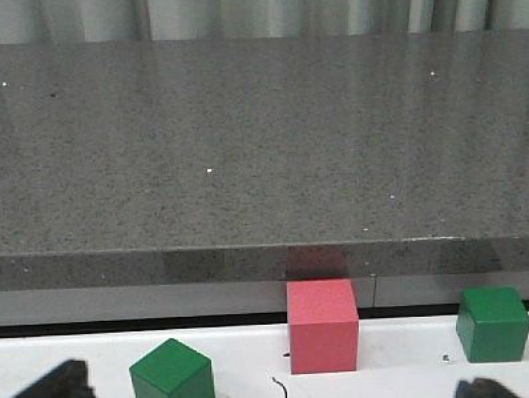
[request] the pink cube seen at (x=320, y=306), width
[reply] 5.8cm
[request] The pink cube seen at (x=320, y=306) — how long is it?
[reply] 8.2cm
[request] For this image, determine the depth of the pink cube seen at (x=320, y=306).
[reply] 56.5cm
